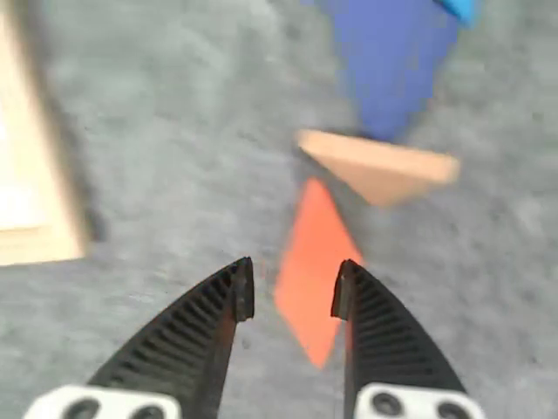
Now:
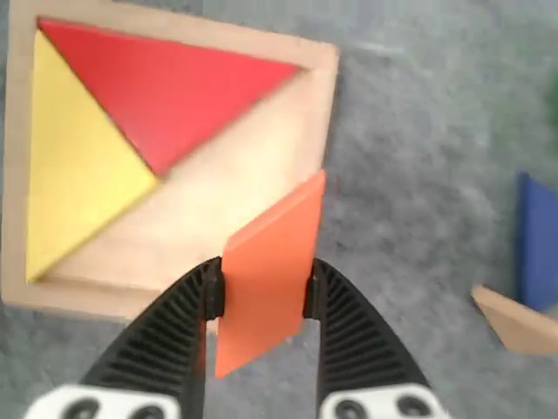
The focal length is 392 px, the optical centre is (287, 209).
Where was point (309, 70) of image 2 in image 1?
out of view
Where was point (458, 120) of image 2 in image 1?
out of view
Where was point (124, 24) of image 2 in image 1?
out of view
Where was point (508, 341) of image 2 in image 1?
[362, 193]
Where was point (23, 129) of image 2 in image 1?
out of view
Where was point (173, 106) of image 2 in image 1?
out of view
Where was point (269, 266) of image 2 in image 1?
out of view
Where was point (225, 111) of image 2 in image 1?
out of view
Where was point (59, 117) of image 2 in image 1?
out of view
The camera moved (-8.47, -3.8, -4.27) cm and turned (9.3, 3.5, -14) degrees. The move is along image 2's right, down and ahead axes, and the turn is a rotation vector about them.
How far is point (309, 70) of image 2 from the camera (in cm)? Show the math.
Same point in image 1: out of view, so can't triangulate
Depth by eye ≈ 15.3 cm
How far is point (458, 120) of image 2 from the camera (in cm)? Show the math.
Same point in image 1: out of view, so can't triangulate
Depth by eye ≈ 16.5 cm
